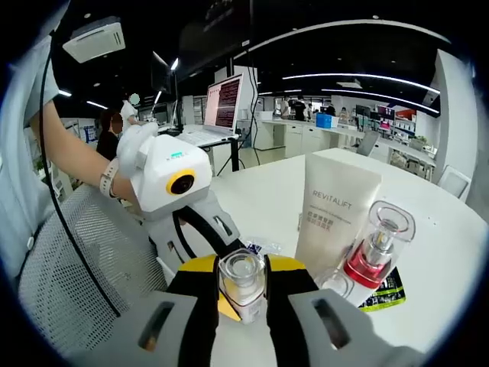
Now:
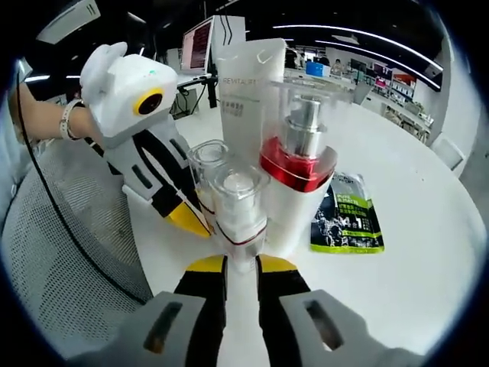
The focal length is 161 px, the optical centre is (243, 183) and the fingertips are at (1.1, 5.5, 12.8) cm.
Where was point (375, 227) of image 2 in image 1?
[397, 283]
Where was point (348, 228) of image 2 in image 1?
[377, 290]
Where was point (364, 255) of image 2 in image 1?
[390, 307]
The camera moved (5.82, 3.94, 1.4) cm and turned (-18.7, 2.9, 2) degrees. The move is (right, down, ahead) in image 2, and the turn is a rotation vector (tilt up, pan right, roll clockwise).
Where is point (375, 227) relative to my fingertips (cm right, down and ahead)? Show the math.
Same point in image 1: (397, 283)
Lens distortion: too large to triangulate
Estimated depth ≈ 16.7 cm
Right of the camera ≈ 19.0 cm
Down from the camera ≈ 6.3 cm
From the fingertips = (right, down, depth) − fingertips = (19.0, 6.3, 16.7) − (1.1, 5.5, 12.8) = (17.9, 0.8, 3.9) cm
Between the fingers? no
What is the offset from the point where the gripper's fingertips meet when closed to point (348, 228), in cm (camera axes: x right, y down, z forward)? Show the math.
Same point in image 1: (377, 290)
Lens distortion: too large to triangulate
Estimated depth ≈ 17.3 cm
Right of the camera ≈ 13.9 cm
Down from the camera ≈ 6.0 cm
From the fingertips = (right, down, depth) − fingertips = (13.9, 6.0, 17.3) − (1.1, 5.5, 12.8) = (12.8, 0.5, 4.5) cm
Between the fingers? no
